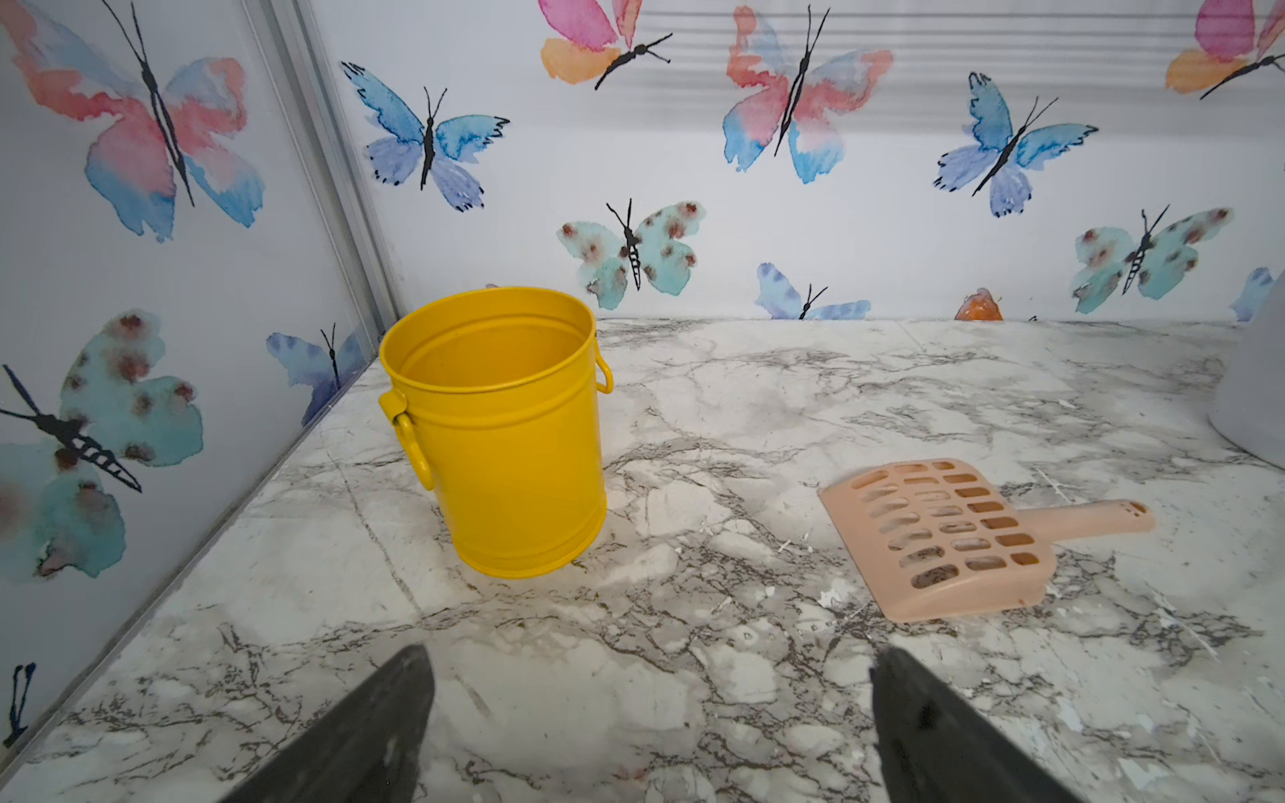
Q1. What's the 3D distance the yellow bucket at (488, 405) to the tan scoop at (952, 553)? Measure in cm.
A1. Roughly 23.4 cm.

Q2. camera to the tan scoop distance pls
Measure in cm.
A2. Roughly 22.9 cm.

Q3. Can u tell how long the yellow bucket is
Measure in cm.
A3. Roughly 14.4 cm.

Q4. gripper aperture needed for the yellow bucket? Measure in cm.
A4. Roughly 8.6 cm.

